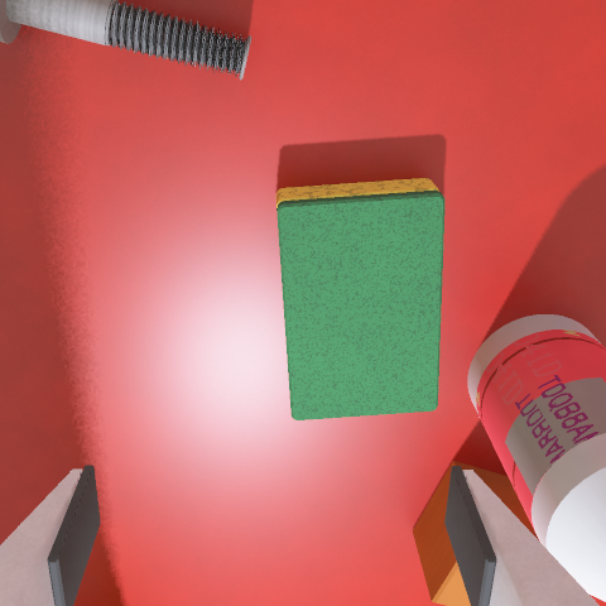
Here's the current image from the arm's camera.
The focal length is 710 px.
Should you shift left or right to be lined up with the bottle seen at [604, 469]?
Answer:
Going by the photo, right.
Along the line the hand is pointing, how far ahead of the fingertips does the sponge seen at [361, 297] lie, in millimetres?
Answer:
Something like 128 mm.
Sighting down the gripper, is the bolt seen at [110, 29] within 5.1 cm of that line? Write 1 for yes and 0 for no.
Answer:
0
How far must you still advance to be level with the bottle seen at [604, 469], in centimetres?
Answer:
Roughly 5.3 cm ahead of the tips.
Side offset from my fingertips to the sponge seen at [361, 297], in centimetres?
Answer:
Roughly 3.5 cm right for the sponge seen at [361, 297].
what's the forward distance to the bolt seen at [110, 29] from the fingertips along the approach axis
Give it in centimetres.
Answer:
The bolt seen at [110, 29]: 12.7 cm.
